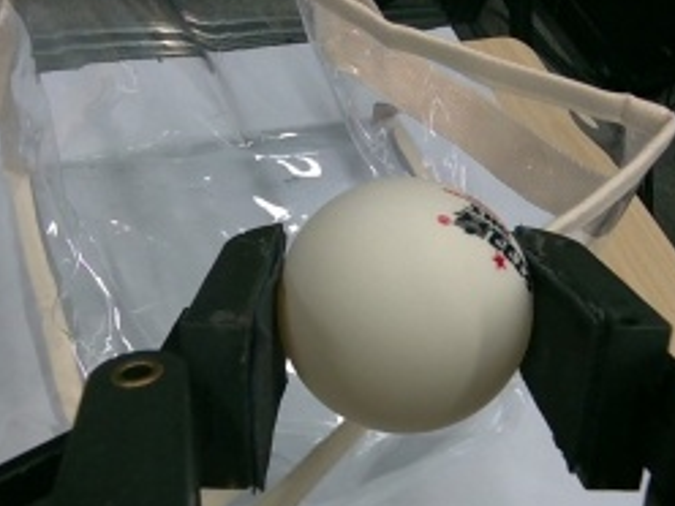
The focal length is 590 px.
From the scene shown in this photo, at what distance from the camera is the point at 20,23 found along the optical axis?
0.631 ft

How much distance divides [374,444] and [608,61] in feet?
4.853

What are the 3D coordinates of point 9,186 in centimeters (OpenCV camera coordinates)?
(-17.8, -3.6, 32.3)

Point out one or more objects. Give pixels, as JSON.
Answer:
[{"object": "white ball", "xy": [401, 308]}]

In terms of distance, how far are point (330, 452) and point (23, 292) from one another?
23.4cm

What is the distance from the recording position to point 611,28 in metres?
1.434

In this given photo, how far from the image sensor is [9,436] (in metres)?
0.271

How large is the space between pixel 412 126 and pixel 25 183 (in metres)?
0.249

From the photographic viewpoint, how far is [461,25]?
1.511 metres

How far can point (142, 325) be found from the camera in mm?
309

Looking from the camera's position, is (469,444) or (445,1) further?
(445,1)

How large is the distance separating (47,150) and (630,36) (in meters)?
1.472

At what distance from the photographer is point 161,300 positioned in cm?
31.9

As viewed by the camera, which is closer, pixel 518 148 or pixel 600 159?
pixel 518 148

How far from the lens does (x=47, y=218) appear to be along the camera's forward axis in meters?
0.321

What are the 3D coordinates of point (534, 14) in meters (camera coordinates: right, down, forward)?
(0.513, -0.620, 1.509)

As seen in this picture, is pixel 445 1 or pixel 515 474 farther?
pixel 445 1

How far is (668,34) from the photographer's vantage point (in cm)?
135.8
